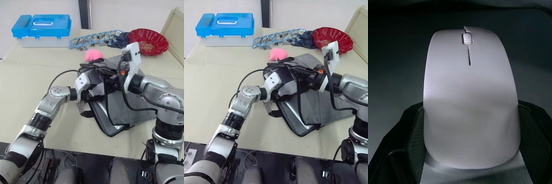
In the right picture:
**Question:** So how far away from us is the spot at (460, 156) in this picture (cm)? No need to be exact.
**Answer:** About 8 cm from the camera.

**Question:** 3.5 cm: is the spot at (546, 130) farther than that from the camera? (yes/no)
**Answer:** yes

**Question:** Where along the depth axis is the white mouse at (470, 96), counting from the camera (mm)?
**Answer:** 84 mm from the camera.

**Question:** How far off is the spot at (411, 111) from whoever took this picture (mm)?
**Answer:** 78 mm, roughly.

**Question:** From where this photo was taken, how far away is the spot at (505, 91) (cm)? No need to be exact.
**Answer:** 9 cm from the camera.

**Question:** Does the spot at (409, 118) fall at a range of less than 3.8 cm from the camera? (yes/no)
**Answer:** no

